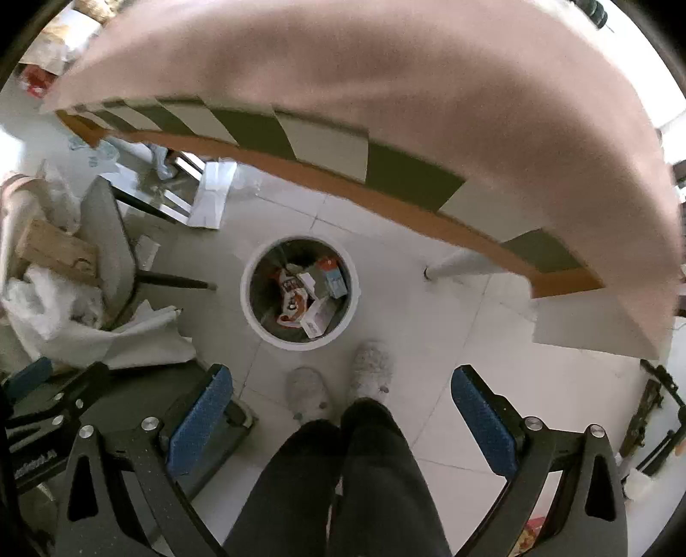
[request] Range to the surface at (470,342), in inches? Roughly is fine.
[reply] Approximately 30 in
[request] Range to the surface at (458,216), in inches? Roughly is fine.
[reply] Approximately 9 in
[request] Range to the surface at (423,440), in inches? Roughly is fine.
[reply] Approximately 29 in
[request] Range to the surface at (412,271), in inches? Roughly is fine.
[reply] Approximately 31 in
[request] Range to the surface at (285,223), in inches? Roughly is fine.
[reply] Approximately 33 in
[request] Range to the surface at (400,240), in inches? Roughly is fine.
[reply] Approximately 32 in
